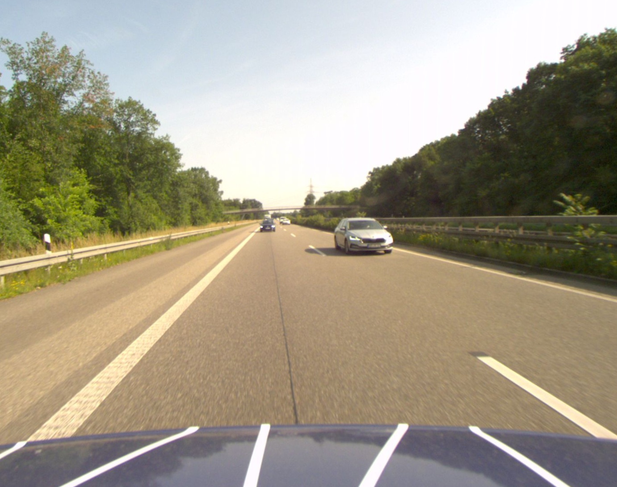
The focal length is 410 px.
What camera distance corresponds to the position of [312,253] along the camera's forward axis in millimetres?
18256

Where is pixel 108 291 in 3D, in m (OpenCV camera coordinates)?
(-4.97, 1.18, 9.59)

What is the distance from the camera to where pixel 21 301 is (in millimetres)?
8445

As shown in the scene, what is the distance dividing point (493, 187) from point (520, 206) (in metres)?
9.51

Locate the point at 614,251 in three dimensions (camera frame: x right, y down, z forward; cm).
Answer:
(651, 13, 959)

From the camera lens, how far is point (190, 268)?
544 inches

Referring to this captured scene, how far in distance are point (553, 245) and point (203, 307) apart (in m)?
9.28

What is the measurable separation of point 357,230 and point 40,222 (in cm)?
3279

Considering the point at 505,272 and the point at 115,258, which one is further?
the point at 115,258

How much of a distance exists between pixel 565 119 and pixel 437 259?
179 ft

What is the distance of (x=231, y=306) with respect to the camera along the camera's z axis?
7783 mm

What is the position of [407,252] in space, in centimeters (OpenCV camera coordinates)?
(409, 35, 1800)

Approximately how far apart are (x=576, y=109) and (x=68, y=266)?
197 feet

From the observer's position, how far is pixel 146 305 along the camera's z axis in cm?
795

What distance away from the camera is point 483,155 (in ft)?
272

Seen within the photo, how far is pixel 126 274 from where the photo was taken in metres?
12.6

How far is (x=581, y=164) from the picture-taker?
56.7 m

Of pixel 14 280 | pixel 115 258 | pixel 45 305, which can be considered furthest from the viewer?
pixel 115 258

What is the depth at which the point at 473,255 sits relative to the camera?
47.3 ft

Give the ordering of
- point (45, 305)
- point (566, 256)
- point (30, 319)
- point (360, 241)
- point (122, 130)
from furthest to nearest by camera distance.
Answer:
point (122, 130)
point (360, 241)
point (566, 256)
point (45, 305)
point (30, 319)

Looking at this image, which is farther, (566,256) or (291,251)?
(291,251)

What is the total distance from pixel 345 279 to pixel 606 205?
53794 millimetres
